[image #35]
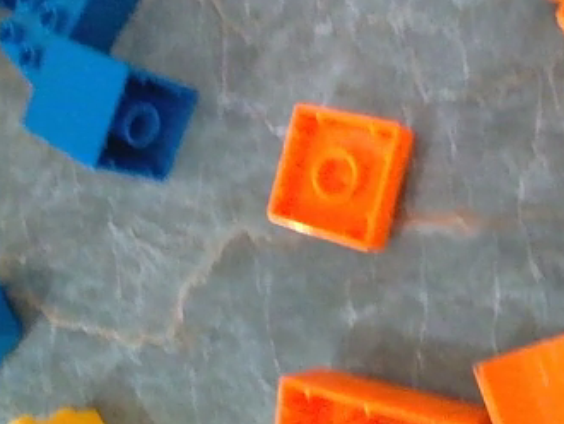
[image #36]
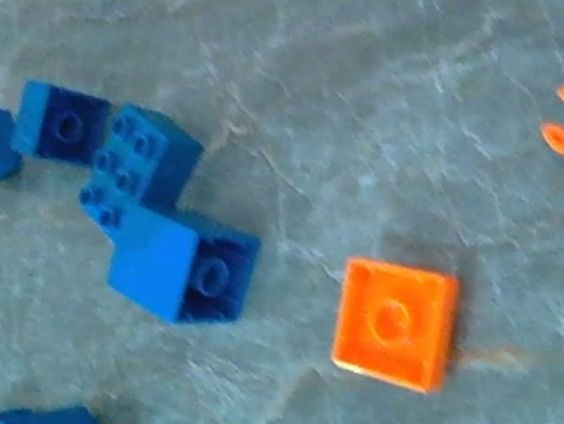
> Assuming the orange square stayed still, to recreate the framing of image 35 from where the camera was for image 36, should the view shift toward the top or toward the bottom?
Toward the bottom
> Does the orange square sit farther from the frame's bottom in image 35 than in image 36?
Yes
